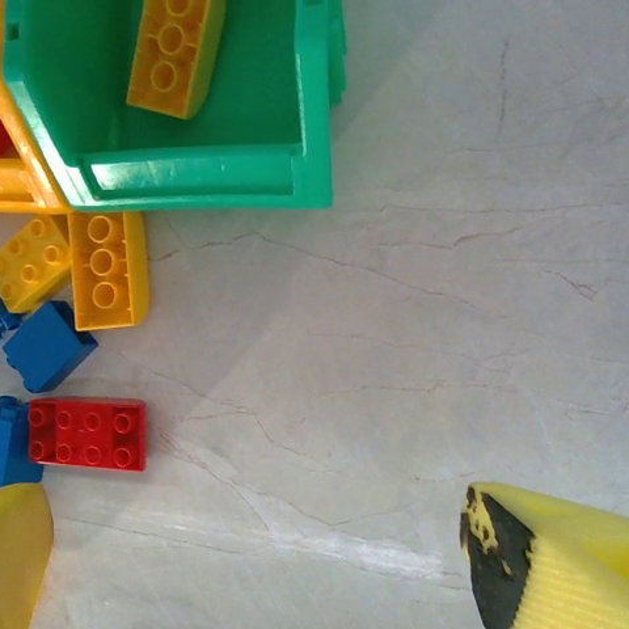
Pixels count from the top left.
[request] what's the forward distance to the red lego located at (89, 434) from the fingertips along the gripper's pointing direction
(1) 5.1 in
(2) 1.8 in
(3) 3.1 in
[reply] (1)
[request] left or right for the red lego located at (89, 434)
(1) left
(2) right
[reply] (1)
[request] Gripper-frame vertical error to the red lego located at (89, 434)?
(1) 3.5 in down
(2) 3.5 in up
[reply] (1)
